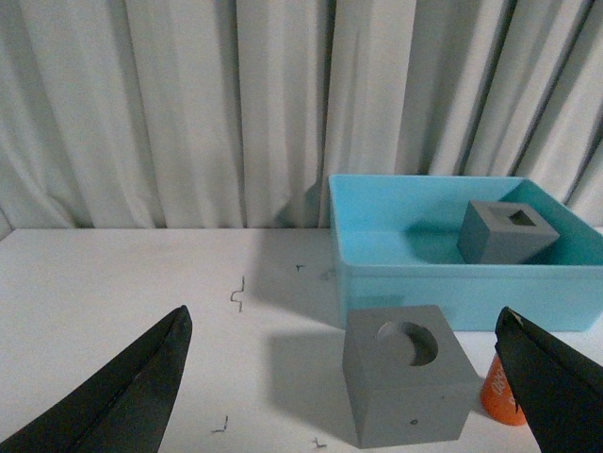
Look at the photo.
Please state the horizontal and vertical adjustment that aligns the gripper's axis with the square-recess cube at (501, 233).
Move the gripper 24.2 cm right and 16.6 cm down.
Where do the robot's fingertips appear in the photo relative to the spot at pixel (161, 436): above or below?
In the photo, the robot's fingertips are above the spot at pixel (161, 436).
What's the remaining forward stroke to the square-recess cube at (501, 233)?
Something like 32.6 cm.
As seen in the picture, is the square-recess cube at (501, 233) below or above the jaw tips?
In the picture, the square-recess cube at (501, 233) is above the jaw tips.
